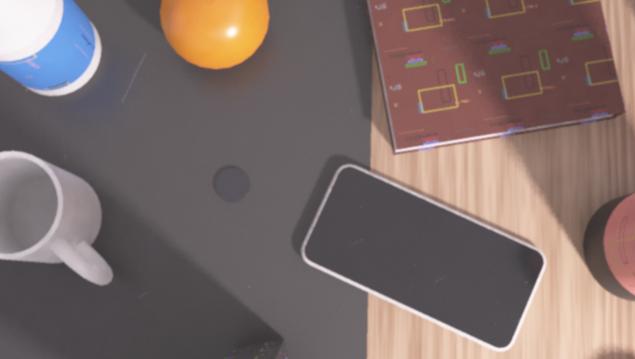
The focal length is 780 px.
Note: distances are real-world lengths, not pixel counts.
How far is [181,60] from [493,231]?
25.7 centimetres

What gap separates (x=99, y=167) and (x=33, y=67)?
93 mm

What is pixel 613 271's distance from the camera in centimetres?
51.3

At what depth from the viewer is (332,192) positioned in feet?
1.815

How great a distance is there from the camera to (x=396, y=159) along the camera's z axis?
0.565 metres

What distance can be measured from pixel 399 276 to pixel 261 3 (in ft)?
0.693

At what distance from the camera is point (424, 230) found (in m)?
0.550

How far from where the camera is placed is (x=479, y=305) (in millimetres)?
544

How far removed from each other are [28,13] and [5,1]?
0.052ft

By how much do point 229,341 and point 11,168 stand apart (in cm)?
18.8

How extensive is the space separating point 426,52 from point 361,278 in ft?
0.544

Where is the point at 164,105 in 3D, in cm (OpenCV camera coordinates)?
(-11.2, -5.4, 56.9)

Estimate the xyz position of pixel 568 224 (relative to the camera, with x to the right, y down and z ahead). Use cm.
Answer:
(17.9, 3.2, 56.0)

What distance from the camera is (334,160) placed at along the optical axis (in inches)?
22.24

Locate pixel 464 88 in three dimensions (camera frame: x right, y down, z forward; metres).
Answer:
(0.103, -0.064, 0.549)

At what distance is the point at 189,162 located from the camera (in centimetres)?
56.3

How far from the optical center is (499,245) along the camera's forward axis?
21.63 inches

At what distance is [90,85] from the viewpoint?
57.0 centimetres
